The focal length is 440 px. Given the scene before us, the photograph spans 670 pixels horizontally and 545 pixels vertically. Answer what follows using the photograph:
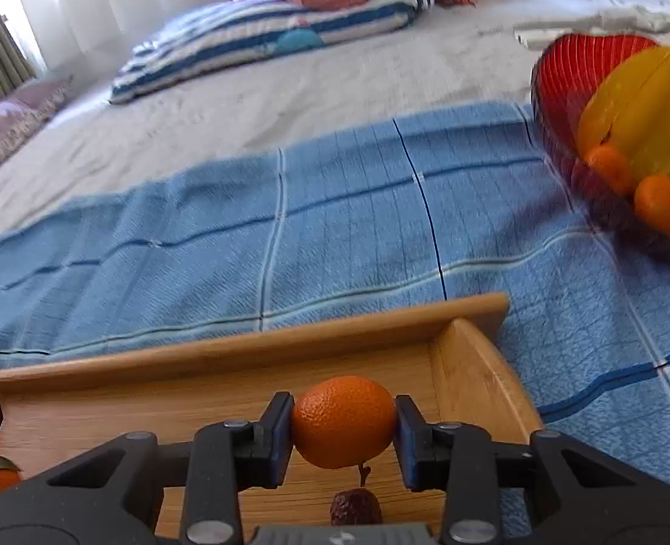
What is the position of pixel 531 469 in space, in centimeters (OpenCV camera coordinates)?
(4.0, 4.0, 7.9)

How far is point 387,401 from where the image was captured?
0.12 m

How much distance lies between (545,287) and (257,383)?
0.16m

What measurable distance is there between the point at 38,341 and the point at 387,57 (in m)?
0.58

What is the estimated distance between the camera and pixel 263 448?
0.303ft

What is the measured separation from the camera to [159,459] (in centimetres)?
8.4

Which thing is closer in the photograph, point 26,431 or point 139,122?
point 26,431

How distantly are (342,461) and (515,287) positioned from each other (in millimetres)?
153

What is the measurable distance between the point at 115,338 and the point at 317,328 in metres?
0.14

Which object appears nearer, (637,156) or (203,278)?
(637,156)

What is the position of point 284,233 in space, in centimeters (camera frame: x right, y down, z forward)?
(-3.5, -2.7, 31.4)

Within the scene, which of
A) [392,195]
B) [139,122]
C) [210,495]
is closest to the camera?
[210,495]

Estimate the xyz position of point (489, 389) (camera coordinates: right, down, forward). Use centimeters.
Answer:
(6.0, 4.5, 16.5)

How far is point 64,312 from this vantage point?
0.31 m

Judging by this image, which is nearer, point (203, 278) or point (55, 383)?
point (55, 383)

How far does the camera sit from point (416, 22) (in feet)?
2.52

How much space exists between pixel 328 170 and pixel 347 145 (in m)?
0.03

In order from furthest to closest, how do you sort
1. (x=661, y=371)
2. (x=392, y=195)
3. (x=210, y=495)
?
(x=392, y=195) → (x=661, y=371) → (x=210, y=495)

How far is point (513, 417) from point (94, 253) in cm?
36.0

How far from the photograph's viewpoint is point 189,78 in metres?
0.82

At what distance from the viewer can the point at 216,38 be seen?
0.78 m

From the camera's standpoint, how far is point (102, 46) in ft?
3.97

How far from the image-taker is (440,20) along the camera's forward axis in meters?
0.76
